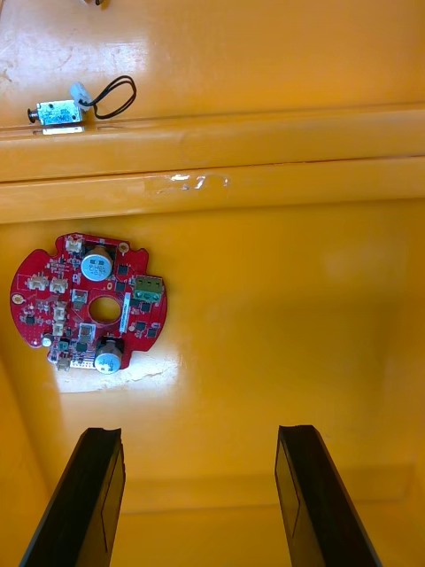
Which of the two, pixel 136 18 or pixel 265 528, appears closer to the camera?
pixel 136 18

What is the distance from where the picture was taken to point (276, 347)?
0.760 feet

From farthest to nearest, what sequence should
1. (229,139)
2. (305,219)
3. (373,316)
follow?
(373,316)
(305,219)
(229,139)

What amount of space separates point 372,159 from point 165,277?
0.129 m

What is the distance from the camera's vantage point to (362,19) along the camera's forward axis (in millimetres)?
163

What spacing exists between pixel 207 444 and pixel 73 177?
0.222m

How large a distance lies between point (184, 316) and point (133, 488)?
169 millimetres

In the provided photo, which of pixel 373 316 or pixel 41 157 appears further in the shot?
pixel 373 316

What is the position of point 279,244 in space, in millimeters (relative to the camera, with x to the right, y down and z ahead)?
(44, -18, 204)

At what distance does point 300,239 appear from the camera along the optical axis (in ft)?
0.667

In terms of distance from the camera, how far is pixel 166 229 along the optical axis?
0.201 meters

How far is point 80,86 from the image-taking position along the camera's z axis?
17.2 centimetres

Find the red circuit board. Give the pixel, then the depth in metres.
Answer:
(88, 300), 0.207 metres

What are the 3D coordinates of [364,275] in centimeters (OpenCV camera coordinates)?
(9.8, 0.1, 21.2)

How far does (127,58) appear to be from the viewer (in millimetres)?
168

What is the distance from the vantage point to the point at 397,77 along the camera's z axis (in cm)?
17.2

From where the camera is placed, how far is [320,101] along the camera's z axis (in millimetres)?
176

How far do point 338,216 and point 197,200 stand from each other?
0.105 metres
